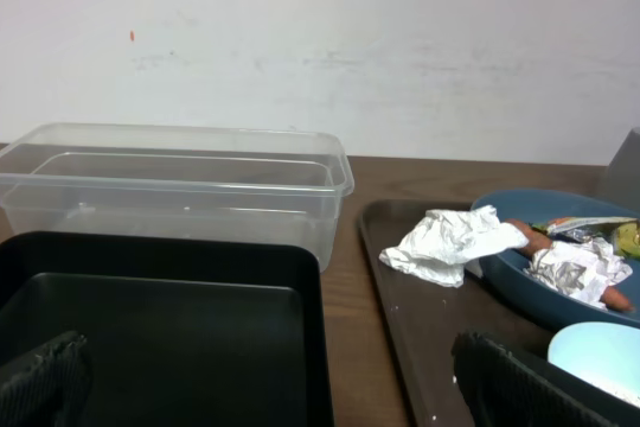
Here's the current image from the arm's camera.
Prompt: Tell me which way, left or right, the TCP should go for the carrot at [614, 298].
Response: My answer: right.

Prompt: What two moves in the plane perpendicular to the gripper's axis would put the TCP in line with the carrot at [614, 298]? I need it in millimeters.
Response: It's 296 mm right and 137 mm down in the gripper's frame.

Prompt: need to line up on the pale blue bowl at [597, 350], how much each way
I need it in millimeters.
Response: Correction is 223 mm right and 125 mm down.

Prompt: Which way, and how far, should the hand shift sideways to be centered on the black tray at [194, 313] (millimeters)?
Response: 62 mm left, more or less.

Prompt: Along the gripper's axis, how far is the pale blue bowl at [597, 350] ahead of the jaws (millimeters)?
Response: I'd say 122 mm.

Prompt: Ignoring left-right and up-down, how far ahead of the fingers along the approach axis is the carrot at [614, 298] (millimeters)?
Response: Looks like 193 mm.

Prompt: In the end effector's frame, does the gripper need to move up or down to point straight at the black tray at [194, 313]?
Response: Move the gripper down.

